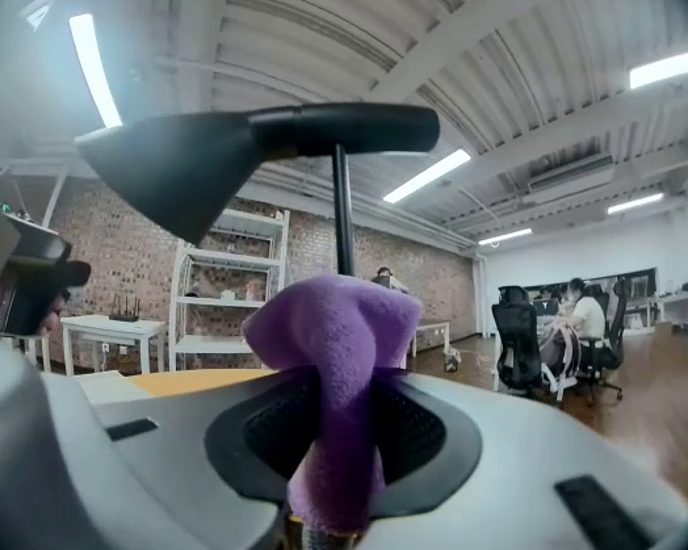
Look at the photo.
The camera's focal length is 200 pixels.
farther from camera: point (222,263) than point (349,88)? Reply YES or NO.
YES.
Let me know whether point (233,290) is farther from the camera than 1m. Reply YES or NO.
YES.
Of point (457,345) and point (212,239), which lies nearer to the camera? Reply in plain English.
The closer one is point (212,239).
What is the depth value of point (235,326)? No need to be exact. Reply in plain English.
Close to 2.0m.
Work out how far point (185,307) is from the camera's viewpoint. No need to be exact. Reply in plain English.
I'd estimate 1.8m.
